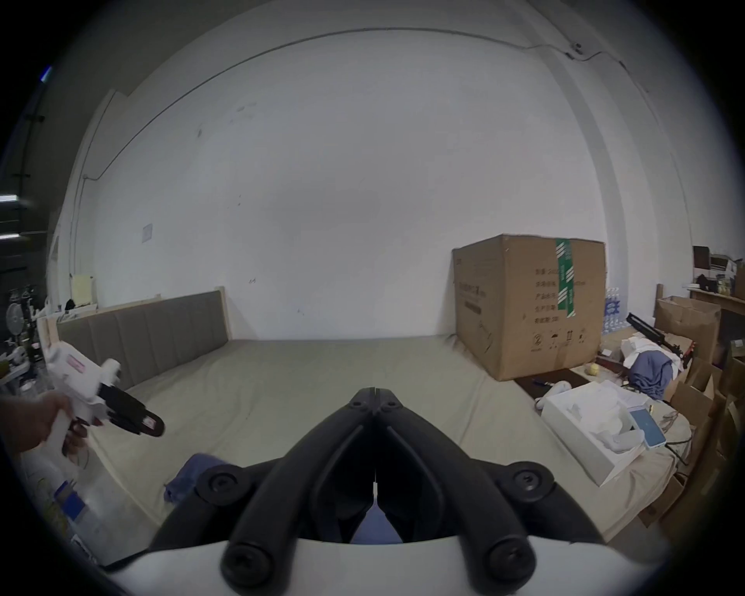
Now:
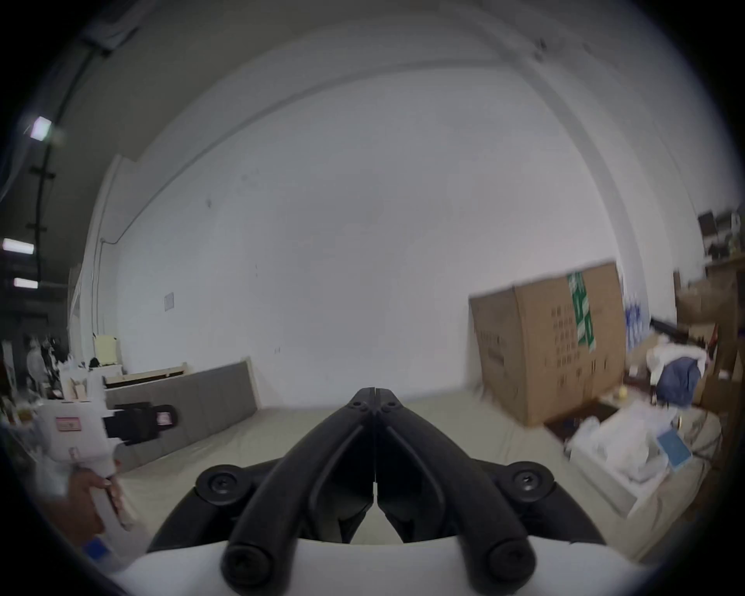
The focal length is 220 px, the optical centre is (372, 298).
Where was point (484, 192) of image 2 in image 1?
[486, 152]
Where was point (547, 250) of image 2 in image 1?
[538, 221]
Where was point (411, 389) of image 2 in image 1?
[382, 333]
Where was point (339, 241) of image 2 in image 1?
[329, 174]
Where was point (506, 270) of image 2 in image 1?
[494, 230]
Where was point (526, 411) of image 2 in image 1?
[499, 364]
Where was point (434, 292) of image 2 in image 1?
[418, 237]
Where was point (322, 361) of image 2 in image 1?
[297, 294]
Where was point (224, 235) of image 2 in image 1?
[211, 162]
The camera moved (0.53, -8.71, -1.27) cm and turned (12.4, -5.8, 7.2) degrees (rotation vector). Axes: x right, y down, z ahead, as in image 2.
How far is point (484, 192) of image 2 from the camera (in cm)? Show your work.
Same point in image 1: (486, 152)
Lens distortion: too large to triangulate
Depth: about 119.3 cm
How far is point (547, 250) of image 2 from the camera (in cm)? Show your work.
Same point in image 1: (538, 221)
Lens distortion: too large to triangulate
Depth: about 109.8 cm
